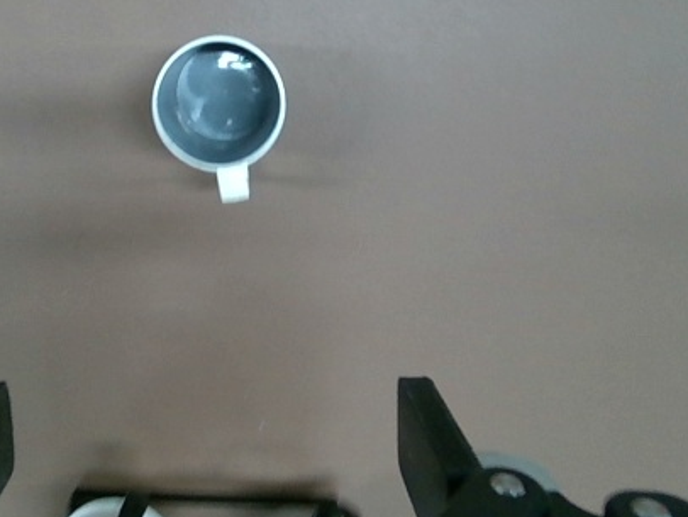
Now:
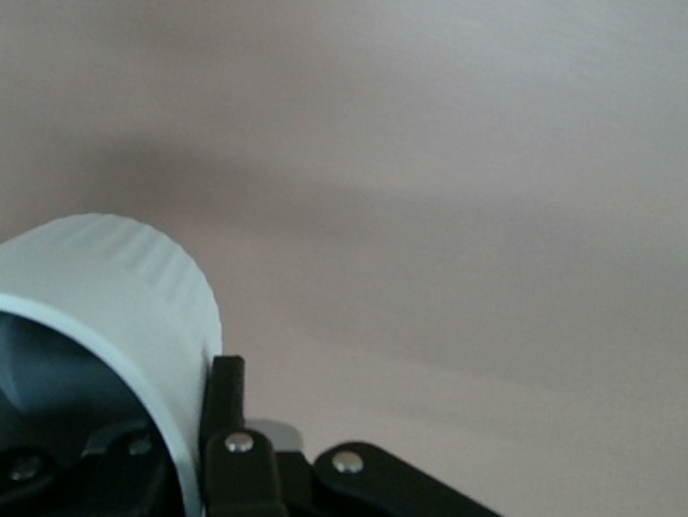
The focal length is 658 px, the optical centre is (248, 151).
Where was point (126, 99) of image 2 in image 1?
[30, 26]
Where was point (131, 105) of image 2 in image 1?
[34, 30]
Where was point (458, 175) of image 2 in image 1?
[224, 31]
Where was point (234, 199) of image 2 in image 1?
[103, 72]
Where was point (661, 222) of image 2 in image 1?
[340, 35]
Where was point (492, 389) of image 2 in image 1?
[277, 157]
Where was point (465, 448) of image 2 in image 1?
[272, 199]
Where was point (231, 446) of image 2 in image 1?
on the gripper
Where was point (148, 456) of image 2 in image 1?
on the gripper
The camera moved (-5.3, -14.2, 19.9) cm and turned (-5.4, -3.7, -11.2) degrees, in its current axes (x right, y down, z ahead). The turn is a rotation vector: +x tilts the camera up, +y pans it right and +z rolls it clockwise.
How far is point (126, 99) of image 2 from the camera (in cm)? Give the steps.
Match in image 1: (30, 26)
Lens distortion: small
Without the rotation = (30, 26) rotated by (5.4, 3.7, 11.2) degrees = (106, -73)
Shift in y = -73 - 99 = -172 px
Pixels from centre = -73 - 151 = -224 px
Depth = (focal length * move down - pixels from centre * move ahead) / shift = (658 * (-14.2) - (-224) * 19.9) / (-172) = (-9343.6 - (-4457.6)) / (-172) = -4886 / (-172) = 28.4 cm
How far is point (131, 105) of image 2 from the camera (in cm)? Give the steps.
Match in image 1: (34, 30)
Lens distortion: small
Without the rotation = (34, 30) rotated by (5.4, 3.7, 11.2) degrees = (109, -68)
Shift in y = -68 - 105 = -173 px
Pixels from centre = -68 - 151 = -219 px
Depth = (focal length * move down - pixels from centre * move ahead) / shift = (658 * (-14.2) - (-219) * 19.9) / (-173) = (-9343.6 - (-4358.1)) / (-173) = -4985.5 / (-173) = 28.8 cm
